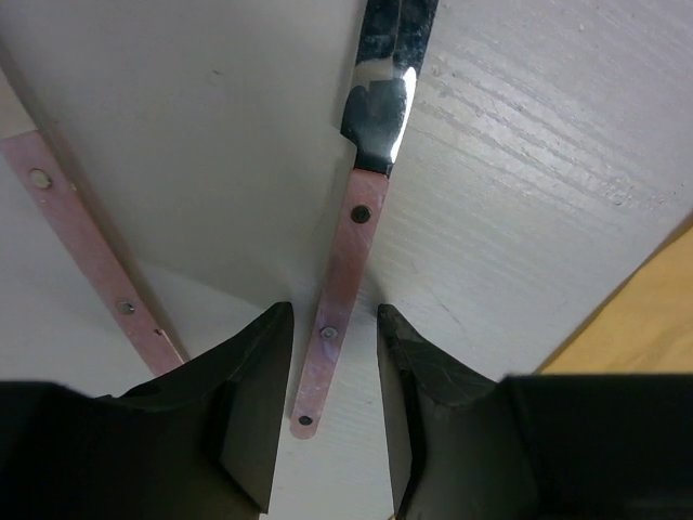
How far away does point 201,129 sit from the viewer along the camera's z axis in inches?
4.74

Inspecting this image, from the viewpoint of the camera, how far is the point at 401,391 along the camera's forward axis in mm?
81

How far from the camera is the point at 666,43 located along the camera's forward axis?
0.11 m

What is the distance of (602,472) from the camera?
0.03 metres

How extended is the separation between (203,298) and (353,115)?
0.269ft

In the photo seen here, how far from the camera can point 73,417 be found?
0.04 meters

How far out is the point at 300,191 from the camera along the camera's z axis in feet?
0.42

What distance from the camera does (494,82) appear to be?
4.49 inches

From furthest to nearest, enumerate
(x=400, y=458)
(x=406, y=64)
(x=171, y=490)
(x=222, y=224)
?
(x=222, y=224) > (x=406, y=64) > (x=400, y=458) > (x=171, y=490)

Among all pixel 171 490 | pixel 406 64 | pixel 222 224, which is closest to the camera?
pixel 171 490

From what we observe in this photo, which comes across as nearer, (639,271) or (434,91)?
(434,91)

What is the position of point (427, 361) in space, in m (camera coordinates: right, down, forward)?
(0.017, 0.021, 0.091)

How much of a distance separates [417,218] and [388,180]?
1.7 centimetres

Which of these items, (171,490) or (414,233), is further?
(414,233)

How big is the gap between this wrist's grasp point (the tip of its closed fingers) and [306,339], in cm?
1.7

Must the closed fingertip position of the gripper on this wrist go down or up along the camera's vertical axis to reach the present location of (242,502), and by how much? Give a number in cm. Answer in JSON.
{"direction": "down", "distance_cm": 3.2}

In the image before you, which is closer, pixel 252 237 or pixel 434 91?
pixel 434 91

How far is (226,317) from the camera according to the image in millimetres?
153

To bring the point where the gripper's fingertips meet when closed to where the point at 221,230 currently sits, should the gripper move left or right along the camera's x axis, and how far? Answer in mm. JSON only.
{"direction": "left", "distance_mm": 35}

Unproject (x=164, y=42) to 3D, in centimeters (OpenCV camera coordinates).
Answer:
(-4.9, -5.8, 11.0)

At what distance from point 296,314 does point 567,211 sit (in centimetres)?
9.6

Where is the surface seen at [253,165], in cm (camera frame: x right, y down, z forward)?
(-2.8, -3.0, 12.6)

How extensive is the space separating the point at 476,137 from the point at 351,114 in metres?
0.04

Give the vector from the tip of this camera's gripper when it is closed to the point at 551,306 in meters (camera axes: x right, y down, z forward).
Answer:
(0.078, -0.002, 0.001)

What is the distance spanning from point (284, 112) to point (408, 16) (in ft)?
0.13

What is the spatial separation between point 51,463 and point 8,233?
136 mm

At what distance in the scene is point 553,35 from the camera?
0.355 ft
